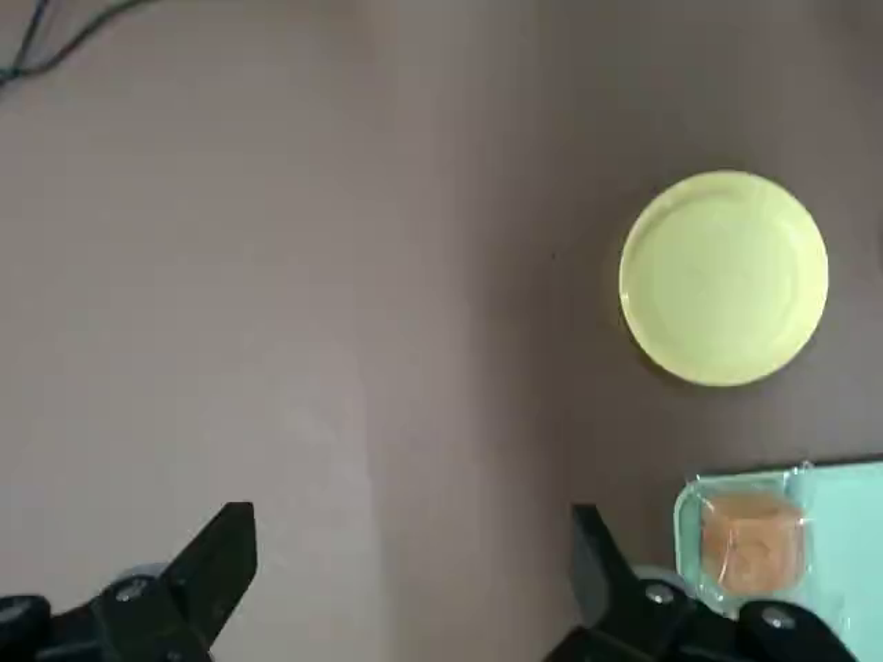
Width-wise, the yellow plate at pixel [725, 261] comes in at 18.5 cm.
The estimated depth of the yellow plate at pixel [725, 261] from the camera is 48.0 cm.
